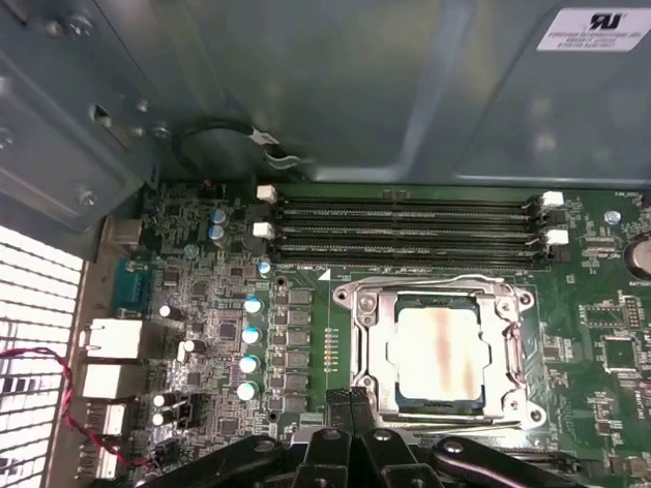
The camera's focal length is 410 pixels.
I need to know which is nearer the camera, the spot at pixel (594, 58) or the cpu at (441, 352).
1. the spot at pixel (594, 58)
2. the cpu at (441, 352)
1. the spot at pixel (594, 58)
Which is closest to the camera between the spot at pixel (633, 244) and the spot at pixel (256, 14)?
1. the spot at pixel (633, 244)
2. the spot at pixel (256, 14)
2. the spot at pixel (256, 14)
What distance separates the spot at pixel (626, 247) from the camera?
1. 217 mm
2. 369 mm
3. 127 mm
1. 217 mm
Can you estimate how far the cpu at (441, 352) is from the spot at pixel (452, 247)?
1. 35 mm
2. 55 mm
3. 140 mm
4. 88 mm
2. 55 mm
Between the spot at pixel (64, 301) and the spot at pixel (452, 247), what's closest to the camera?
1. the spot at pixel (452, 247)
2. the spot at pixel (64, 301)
2. the spot at pixel (64, 301)
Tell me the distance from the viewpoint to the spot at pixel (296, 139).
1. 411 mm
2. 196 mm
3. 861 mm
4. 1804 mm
2. 196 mm
